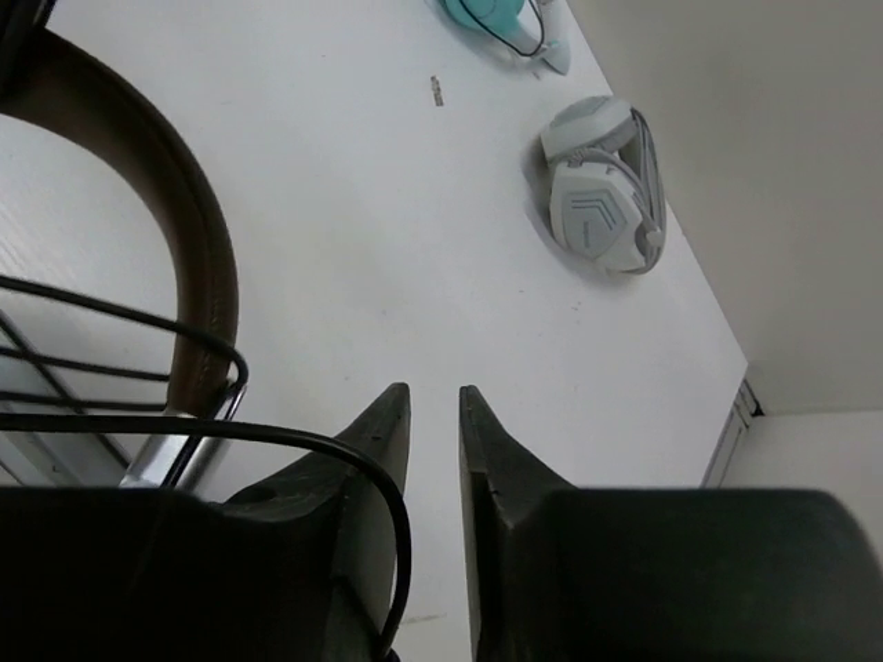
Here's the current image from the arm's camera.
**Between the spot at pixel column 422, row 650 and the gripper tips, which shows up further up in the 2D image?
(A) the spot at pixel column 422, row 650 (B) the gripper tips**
B

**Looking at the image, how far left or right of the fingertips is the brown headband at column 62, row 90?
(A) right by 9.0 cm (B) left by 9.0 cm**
B

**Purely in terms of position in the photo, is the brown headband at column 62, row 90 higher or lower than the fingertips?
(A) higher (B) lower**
A

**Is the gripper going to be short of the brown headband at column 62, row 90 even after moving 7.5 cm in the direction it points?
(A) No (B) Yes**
A

